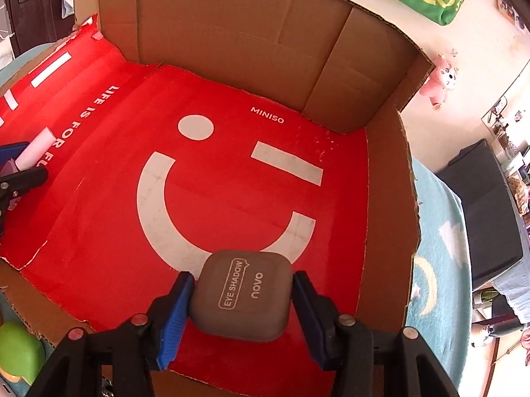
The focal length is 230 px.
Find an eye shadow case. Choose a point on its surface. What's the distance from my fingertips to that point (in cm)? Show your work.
Where the fingertips would meet: pixel (244, 281), depth ≈ 12.9 cm
Eye shadow case: pixel (241, 295), depth ≈ 10.1 cm
Ahead = object depth − fingertip depth = 10.1 − 12.9 = -2.8 cm
Right of the fingertips ≈ -0.1 cm
Down from the fingertips ≈ -0.1 cm
Straight-line distance = √(ahead² + right² + down²) = √((-2.8)² + (-0.1)² + (-0.1)²) = 2.8 cm
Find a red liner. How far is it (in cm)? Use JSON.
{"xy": [100, 243], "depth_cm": 13.2}
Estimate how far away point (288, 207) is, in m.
0.174
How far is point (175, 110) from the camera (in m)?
0.191
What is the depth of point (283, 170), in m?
0.189
